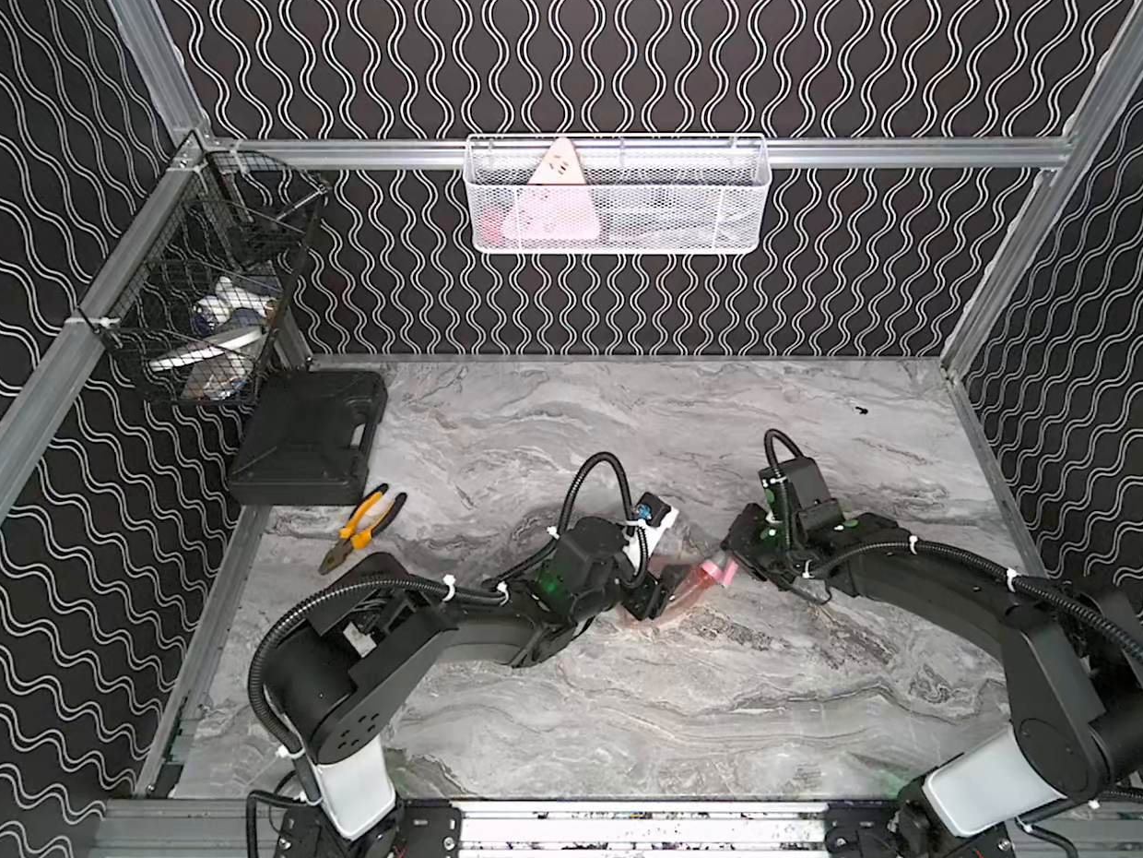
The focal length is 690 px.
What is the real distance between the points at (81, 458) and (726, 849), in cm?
82.7
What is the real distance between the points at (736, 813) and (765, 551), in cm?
30.3
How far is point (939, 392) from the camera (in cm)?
119.4
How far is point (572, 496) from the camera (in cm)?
70.2
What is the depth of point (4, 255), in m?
0.633
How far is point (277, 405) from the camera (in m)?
1.092
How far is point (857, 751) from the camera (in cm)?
82.5
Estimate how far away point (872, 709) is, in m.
0.858
